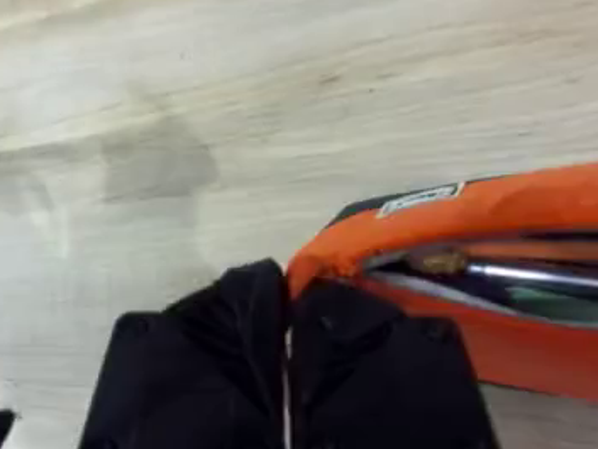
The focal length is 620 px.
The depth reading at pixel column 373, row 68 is 33.2 centimeters.
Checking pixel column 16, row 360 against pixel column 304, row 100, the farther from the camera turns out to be pixel column 16, row 360.
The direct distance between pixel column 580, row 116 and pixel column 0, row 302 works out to 37.8 centimeters.
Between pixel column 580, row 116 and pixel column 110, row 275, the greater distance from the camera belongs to pixel column 110, row 275.
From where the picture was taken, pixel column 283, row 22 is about 35.7 centimeters away.
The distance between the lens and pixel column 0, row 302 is 42.6 centimeters.
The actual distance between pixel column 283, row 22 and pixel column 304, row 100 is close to 4.9 centimeters.
